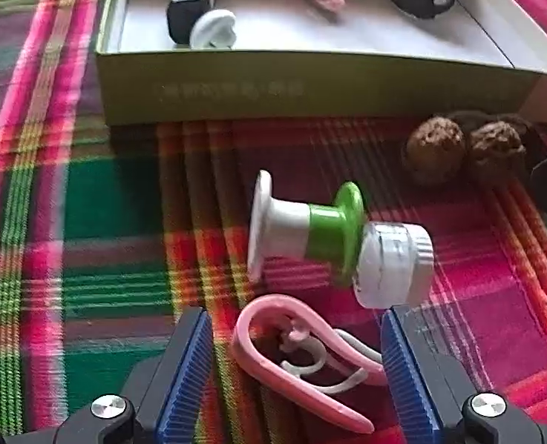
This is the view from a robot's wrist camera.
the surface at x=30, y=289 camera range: 5.3 in
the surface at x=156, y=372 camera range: 3.5 in
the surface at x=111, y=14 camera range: 7.0 in
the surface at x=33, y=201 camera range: 6.1 in
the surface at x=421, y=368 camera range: 3.5 in
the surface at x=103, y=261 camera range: 5.7 in
